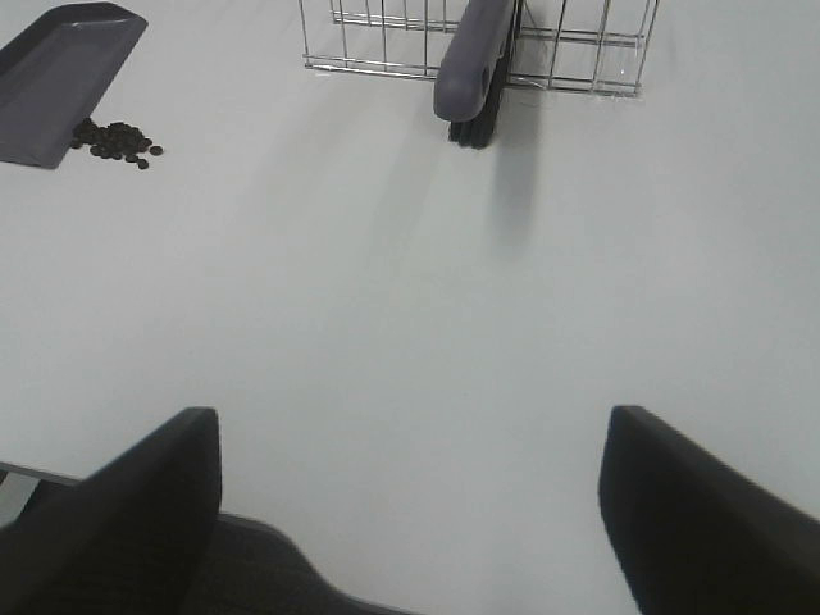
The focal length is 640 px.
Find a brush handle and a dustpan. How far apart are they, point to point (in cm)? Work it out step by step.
Brush handle: at (477, 45), depth ≈ 37.0 cm
Dustpan: at (64, 60), depth ≈ 59.3 cm
Difference across the image ≈ 36.2 cm
Depth difference = 59.3 − 37.0 = 22.3 cm
Straight-line distance = √(difference across the image² + depth difference²) = √(36.2² + 22.3²) = 42.5 cm
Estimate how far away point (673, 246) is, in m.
0.44
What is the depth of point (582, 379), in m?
0.38
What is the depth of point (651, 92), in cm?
54.9
